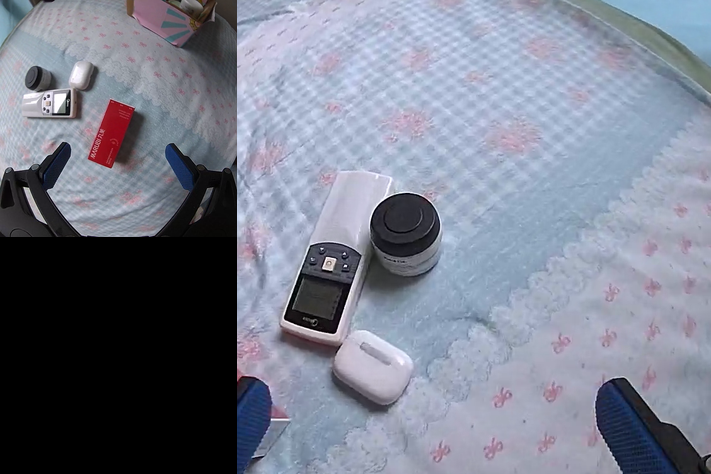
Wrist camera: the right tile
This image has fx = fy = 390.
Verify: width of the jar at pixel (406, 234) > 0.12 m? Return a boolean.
false

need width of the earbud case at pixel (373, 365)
roughly 0.057 m

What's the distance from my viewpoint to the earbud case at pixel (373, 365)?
roughly 0.272 m

